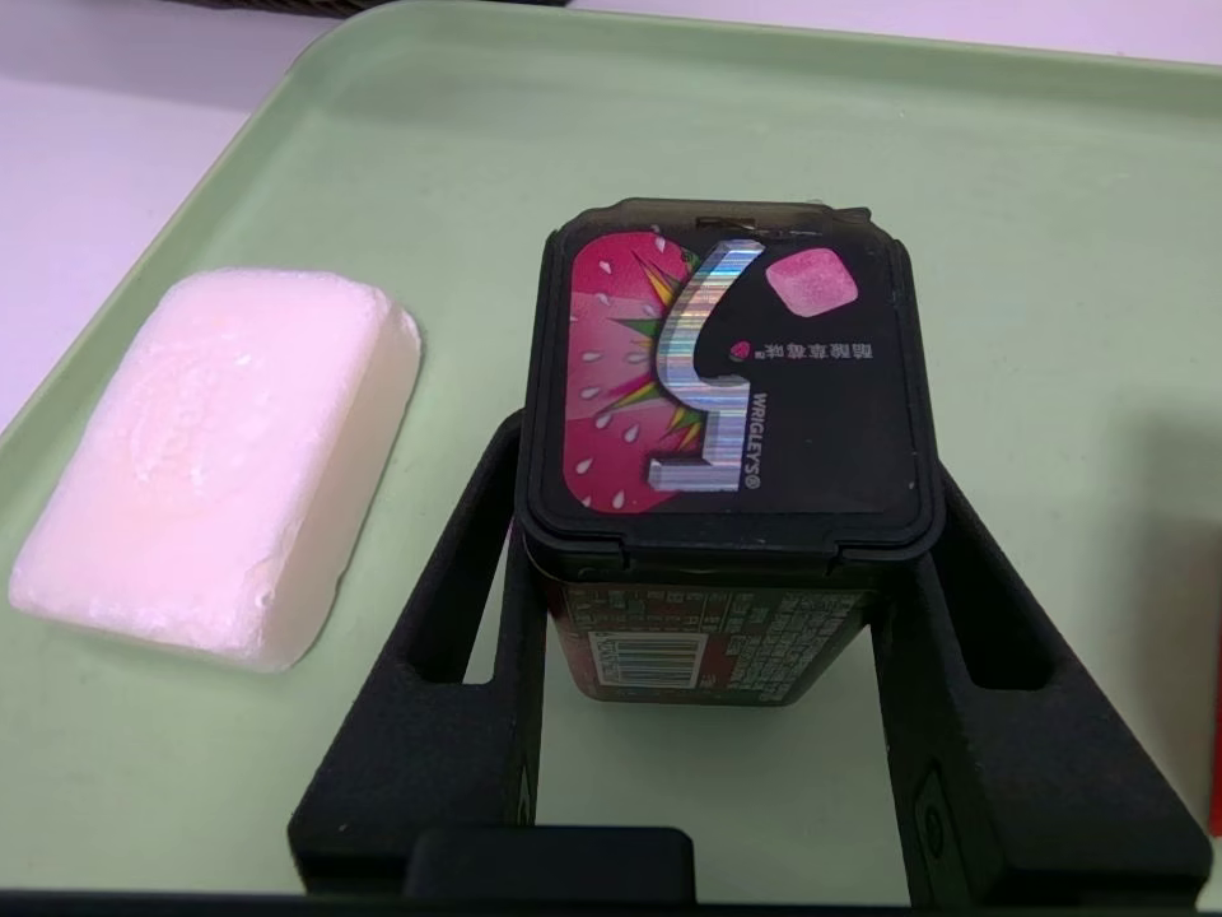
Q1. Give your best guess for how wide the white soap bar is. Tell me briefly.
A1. The white soap bar is approximately 0.063 meters in width.

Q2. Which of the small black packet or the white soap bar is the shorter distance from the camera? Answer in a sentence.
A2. Of the small black packet and the white soap bar, the camera is closer to the small black packet.

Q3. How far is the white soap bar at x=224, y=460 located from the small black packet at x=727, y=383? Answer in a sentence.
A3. A straight line from the white soap bar to the small black packet would be 0.115 meters long.

